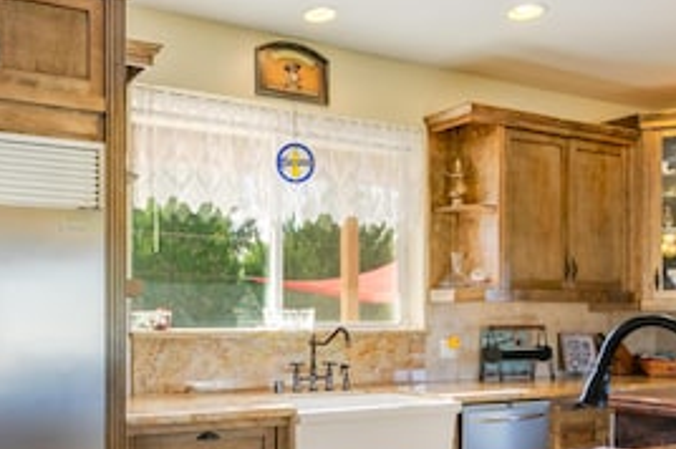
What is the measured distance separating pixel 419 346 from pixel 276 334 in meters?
0.96

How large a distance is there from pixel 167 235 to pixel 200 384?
736 millimetres

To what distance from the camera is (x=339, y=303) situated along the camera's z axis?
3.89m

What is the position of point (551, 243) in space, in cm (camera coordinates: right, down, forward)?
(115, 14, 430)

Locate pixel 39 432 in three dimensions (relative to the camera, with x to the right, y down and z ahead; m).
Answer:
(-0.98, 0.68, 2.10)

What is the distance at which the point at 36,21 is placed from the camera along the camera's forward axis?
7.70 ft

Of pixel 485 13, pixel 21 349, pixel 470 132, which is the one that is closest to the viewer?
pixel 21 349

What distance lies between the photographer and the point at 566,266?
435cm

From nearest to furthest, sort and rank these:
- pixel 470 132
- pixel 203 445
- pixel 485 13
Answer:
pixel 203 445
pixel 485 13
pixel 470 132

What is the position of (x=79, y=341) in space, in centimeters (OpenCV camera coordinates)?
(-87, 39, 222)

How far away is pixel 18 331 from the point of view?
6.89ft

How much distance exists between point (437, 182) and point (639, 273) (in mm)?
1407

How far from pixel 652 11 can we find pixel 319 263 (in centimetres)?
190

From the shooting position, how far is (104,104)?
2.44 meters

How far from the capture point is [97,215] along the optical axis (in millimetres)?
2320

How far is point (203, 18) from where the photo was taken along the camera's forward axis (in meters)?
3.49

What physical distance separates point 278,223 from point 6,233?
5.67 ft

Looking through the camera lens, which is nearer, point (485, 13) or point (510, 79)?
point (485, 13)

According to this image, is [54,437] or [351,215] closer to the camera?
[54,437]

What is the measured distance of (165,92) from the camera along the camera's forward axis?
331 cm

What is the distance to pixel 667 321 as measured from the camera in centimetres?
127

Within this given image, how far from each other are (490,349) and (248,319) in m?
1.63

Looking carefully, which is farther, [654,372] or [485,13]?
[654,372]
